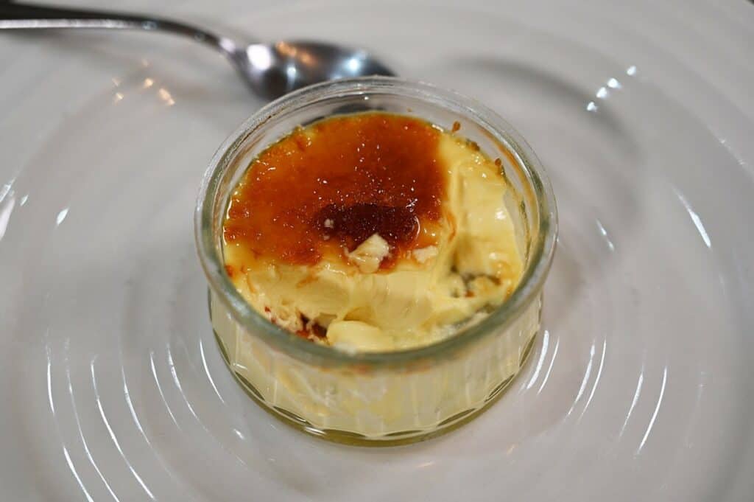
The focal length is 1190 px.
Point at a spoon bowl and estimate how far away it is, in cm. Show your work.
Pixel: (302, 65)
Opposite edges: (238, 68), (384, 65)
Size in the image = √((384 − 238)² + (68 − 65)²) = 146 px
Physical size ≈ 4.3 cm
Distance = focal length × physical size ÷ size in the image = 1190 × 4.3 ÷ 146 = 35.0 cm
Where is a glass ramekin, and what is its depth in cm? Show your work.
Pixel: (378, 376)
Opposite edges: (357, 442), (403, 80)
Size in the image = √((403 − 357)² + (442 − 80)²) = 365 px
Physical size ≈ 8.3 cm
Distance = focal length × physical size ÷ size in the image = 1190 × 8.3 ÷ 365 = 27.1 cm
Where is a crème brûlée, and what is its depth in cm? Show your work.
Pixel: (372, 231)
Opposite edges: (223, 229), (515, 236)
Size in the image = √((515 − 223)² + (236 − 229)²) = 292 px
Physical size ≈ 7.0 cm
Distance = focal length × physical size ÷ size in the image = 1190 × 7.0 ÷ 292 = 28.5 cm
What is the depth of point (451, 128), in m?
0.310
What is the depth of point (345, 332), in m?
0.274
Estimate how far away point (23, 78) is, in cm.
33.2
